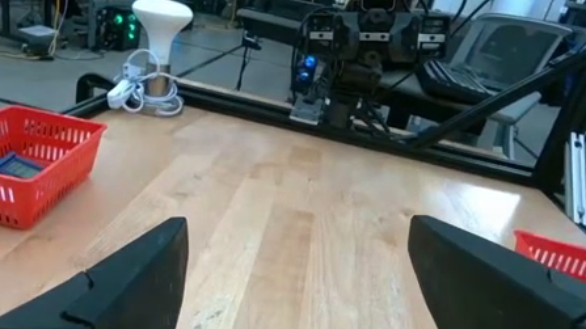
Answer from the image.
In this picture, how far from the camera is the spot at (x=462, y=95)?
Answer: approx. 93.2 cm
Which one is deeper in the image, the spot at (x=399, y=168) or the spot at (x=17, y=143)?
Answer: the spot at (x=399, y=168)
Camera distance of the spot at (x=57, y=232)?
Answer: approx. 35.6 cm
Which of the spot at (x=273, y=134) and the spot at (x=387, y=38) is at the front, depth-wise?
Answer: the spot at (x=387, y=38)
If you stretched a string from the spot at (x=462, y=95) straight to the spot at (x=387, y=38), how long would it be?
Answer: approx. 43.1 cm
